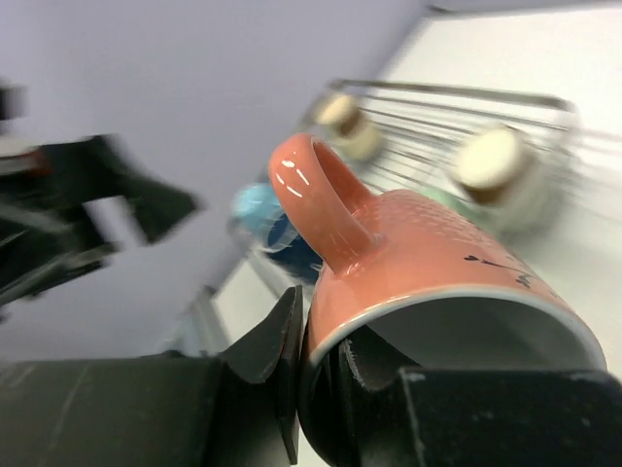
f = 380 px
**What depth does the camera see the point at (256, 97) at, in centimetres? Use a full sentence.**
The distance from the camera to the point at (256, 97) is 69.2 cm.

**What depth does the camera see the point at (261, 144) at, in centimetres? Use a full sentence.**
The distance from the camera to the point at (261, 144) is 73.5 cm.

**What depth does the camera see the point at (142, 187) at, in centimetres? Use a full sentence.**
The distance from the camera to the point at (142, 187) is 28.3 cm.

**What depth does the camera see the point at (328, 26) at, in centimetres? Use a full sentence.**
The distance from the camera to the point at (328, 26) is 69.5 cm.

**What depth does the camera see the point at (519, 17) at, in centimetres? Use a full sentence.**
The distance from the camera to the point at (519, 17) is 54.1 cm.

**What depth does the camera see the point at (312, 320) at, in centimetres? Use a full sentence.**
The distance from the camera to the point at (312, 320) is 10.5 cm.

